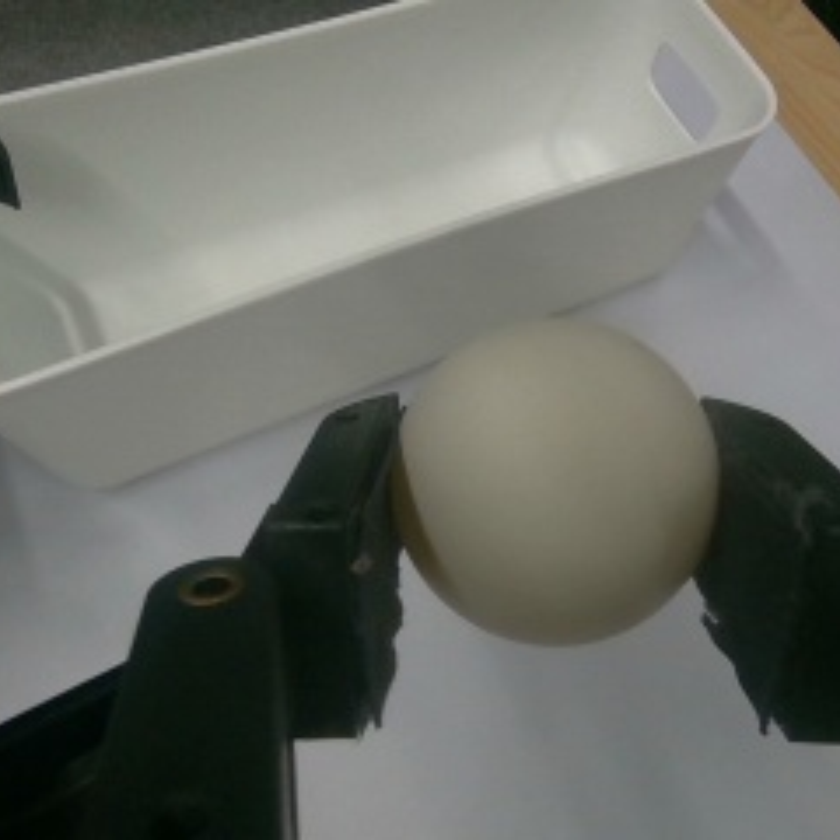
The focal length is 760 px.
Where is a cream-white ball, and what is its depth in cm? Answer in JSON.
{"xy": [554, 481], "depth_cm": 8.0}
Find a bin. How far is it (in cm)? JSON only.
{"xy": [309, 194], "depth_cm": 31.8}
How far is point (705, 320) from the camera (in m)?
0.336
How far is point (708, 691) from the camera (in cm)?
27.3
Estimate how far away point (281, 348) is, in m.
0.236
